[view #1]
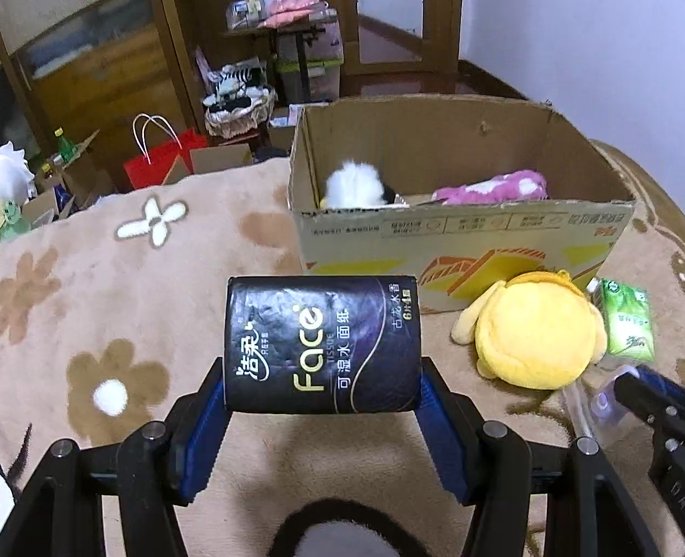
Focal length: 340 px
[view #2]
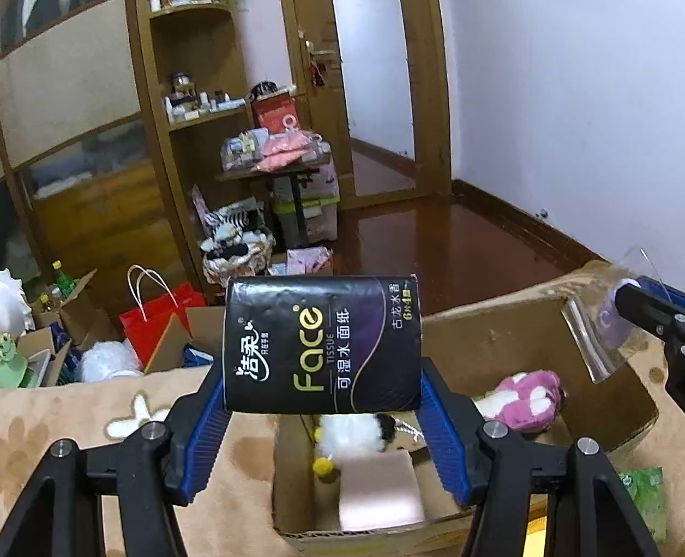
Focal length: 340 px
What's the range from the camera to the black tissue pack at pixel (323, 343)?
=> About 9.8 cm.
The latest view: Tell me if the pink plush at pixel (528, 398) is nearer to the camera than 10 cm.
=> no
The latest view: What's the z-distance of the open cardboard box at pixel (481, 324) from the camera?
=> 24.8 cm from the camera.
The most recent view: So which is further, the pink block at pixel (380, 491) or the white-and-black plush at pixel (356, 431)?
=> The white-and-black plush is further away.
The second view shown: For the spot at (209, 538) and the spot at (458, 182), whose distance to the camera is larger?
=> the spot at (458, 182)
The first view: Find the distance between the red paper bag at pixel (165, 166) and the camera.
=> Around 71.3 cm.
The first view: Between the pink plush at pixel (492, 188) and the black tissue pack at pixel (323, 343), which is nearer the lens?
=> It looks like the black tissue pack is nearer.
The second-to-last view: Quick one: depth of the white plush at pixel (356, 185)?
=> Maybe 27.1 cm.
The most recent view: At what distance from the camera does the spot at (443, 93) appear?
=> That's 173.7 cm.
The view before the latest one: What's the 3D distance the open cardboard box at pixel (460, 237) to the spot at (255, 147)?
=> I get 111.0 cm.
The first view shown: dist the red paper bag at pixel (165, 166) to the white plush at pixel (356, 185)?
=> Best guess: 65.7 cm.
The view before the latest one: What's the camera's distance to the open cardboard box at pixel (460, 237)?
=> Somewhere near 18.3 cm.
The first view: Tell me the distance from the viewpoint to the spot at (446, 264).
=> About 20.2 cm from the camera.
